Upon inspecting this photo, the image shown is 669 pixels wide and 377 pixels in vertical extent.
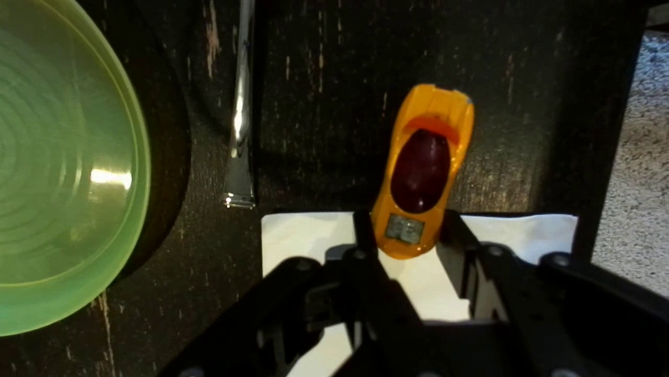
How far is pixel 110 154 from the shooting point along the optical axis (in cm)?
18.5

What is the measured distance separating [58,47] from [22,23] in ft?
0.057

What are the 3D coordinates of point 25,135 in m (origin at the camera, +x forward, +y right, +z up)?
(0.183, -0.149, 0.026)

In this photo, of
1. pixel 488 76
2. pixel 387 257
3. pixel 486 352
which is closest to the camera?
pixel 486 352

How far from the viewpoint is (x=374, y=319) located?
0.291 feet

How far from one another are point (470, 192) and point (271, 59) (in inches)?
4.56

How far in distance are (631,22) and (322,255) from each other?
18.0 centimetres

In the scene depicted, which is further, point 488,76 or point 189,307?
point 189,307

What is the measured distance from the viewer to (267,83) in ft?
0.586

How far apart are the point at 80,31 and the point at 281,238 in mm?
130

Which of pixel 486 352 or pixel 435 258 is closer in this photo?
pixel 486 352

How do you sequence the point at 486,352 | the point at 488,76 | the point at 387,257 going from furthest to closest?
the point at 387,257, the point at 488,76, the point at 486,352

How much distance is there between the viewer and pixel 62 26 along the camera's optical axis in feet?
0.558

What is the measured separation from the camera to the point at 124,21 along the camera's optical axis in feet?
0.564

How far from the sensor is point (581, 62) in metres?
0.177

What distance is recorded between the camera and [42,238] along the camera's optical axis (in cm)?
19.4

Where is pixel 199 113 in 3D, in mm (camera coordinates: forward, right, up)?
(182, -65, 37)

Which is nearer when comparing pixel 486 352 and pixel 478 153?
pixel 486 352

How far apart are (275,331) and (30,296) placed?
0.563 ft

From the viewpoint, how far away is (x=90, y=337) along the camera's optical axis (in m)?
0.212

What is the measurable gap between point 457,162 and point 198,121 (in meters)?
0.120

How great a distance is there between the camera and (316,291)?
0.115m

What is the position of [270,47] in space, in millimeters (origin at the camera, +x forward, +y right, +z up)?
(175, -30, 65)
